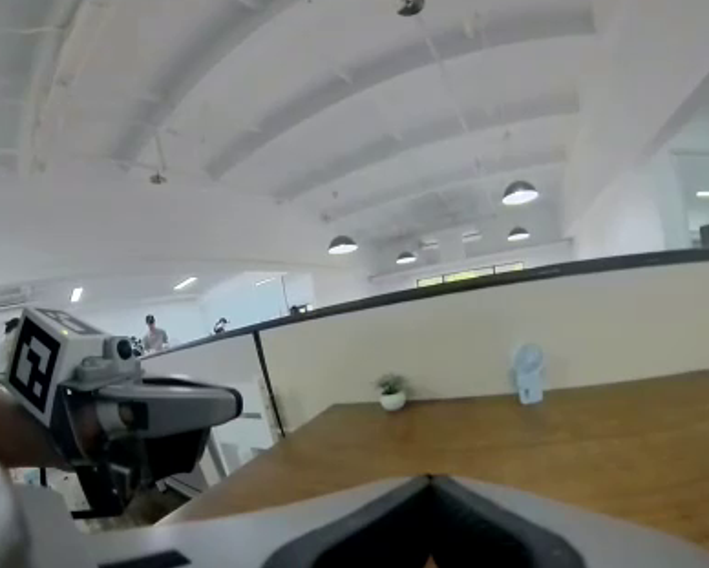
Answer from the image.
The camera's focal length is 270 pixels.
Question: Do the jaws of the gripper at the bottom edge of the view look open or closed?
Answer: They look closed.

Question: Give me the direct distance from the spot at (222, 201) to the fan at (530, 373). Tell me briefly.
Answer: 5.04 m

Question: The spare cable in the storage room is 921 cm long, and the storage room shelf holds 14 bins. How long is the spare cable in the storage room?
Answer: 921 cm

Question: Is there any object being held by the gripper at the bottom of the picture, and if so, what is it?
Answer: No, it isn't holding any object that can be seen.

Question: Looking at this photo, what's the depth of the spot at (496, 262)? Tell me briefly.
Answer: Estimated at 5.59 m.

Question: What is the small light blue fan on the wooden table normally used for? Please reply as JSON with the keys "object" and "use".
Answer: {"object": "fan", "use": "blowing air to cool people"}

